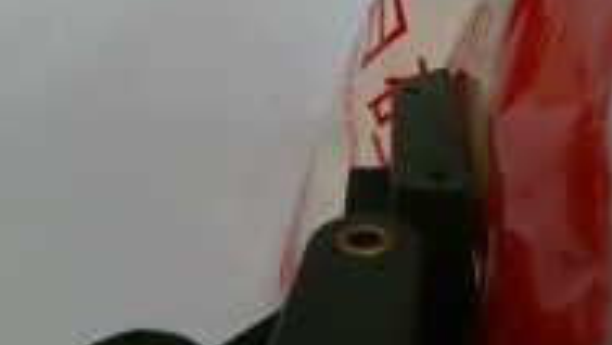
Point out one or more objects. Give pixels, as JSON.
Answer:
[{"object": "pouch", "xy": [555, 56]}]

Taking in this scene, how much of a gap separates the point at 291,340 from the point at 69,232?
0.622 feet

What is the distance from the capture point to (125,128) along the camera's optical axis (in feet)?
0.83

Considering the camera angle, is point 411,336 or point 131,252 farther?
point 131,252

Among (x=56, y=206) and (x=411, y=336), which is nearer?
(x=411, y=336)

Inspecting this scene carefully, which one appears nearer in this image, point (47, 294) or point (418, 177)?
point (418, 177)

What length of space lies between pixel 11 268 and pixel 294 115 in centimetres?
10.3

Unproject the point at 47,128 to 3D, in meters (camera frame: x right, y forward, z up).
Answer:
(-0.086, 0.252, 0.016)

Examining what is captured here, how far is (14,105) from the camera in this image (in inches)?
10.03

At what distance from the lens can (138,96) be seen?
259 mm

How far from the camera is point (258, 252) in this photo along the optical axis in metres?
0.24

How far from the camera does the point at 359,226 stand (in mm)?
78

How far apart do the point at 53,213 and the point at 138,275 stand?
35mm

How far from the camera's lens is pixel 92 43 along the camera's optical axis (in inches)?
10.51

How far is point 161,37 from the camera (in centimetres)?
27.0

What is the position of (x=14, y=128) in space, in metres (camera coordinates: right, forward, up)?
(-0.097, 0.251, 0.015)

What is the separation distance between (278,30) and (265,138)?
4.7 cm

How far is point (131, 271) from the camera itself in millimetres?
234
